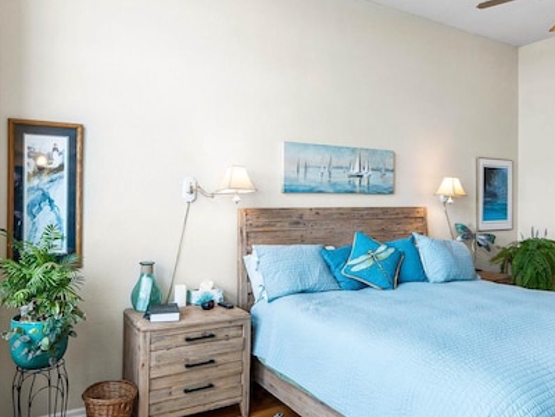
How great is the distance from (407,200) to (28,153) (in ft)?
10.1

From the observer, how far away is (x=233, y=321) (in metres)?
2.84

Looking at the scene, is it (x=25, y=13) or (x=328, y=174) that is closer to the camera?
(x=25, y=13)

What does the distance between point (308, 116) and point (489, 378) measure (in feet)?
8.04

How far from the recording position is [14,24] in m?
2.65

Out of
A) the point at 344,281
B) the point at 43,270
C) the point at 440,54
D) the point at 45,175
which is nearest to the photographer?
the point at 43,270

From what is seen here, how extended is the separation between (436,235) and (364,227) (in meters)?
0.99

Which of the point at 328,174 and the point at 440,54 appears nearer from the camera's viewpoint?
the point at 328,174

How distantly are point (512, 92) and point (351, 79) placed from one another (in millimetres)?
2274

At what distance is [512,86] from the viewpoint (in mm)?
5052

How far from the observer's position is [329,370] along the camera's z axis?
2.32m

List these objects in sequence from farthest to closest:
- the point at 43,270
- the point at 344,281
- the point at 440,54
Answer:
the point at 440,54, the point at 344,281, the point at 43,270

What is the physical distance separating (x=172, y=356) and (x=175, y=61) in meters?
1.85

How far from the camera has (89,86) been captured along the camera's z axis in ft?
9.36

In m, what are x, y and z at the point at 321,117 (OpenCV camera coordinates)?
(0.36, -0.74, 3.76)

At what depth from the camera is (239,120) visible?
11.1 feet

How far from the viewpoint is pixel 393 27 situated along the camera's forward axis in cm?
414

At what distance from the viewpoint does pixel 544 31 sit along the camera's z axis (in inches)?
179

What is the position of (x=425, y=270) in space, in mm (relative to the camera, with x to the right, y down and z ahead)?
(1140, 471, 3603)

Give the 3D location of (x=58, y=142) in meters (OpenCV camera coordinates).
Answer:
(-1.28, -0.39, 2.77)

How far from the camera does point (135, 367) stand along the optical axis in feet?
8.86

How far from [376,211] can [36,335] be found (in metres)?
2.72
